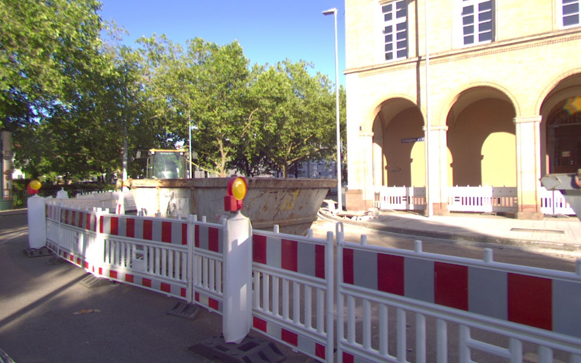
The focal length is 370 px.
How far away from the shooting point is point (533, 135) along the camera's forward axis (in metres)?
12.3

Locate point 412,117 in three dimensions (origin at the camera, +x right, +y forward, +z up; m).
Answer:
(5.83, 17.61, 2.95)

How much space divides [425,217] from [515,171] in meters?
4.79

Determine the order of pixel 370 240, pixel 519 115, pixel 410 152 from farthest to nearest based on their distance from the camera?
pixel 410 152 → pixel 519 115 → pixel 370 240

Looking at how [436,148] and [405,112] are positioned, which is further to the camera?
[405,112]

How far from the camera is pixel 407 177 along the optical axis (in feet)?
58.4

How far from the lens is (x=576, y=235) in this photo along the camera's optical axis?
9276 millimetres

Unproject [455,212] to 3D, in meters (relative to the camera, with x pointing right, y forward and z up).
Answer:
(6.84, 15.28, -1.23)

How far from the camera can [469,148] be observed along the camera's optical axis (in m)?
16.2

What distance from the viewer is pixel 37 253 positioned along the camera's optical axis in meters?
7.70

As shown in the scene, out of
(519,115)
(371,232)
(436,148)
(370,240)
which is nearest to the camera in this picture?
(370,240)

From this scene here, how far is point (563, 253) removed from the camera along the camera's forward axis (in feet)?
27.2

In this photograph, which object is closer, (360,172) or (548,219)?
(548,219)

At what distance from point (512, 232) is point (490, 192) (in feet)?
13.9

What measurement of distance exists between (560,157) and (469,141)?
4.12 metres

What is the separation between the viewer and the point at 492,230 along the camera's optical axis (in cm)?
1045

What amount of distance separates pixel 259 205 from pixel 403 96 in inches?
449

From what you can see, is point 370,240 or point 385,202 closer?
point 370,240

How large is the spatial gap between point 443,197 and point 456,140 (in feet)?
12.9

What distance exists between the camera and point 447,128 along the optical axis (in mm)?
14264

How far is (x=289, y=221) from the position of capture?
18.3 ft

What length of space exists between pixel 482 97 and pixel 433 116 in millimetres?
3418

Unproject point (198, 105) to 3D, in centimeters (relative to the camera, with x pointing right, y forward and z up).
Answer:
(-751, 3045, 600)
